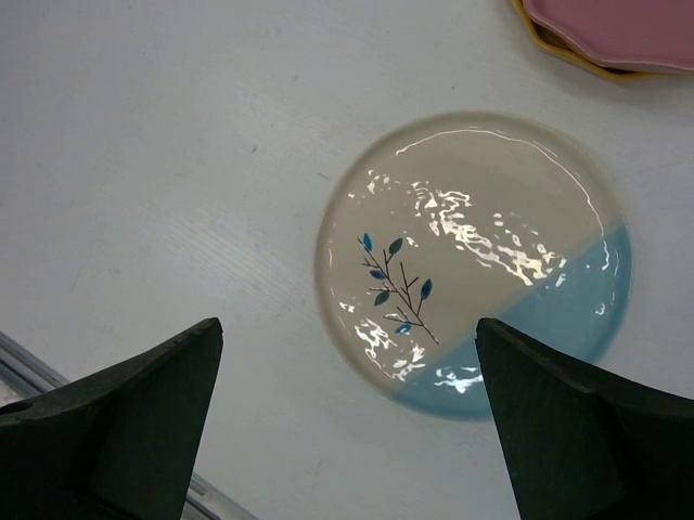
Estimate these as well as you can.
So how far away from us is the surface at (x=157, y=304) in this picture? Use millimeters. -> 364
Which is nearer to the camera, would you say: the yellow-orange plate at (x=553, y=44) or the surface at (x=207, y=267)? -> yellow-orange plate at (x=553, y=44)
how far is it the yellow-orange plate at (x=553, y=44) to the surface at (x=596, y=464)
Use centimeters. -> 27.2
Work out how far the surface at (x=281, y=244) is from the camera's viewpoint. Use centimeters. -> 33.6
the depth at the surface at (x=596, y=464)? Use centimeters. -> 7.6
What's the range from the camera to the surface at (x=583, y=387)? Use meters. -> 0.084
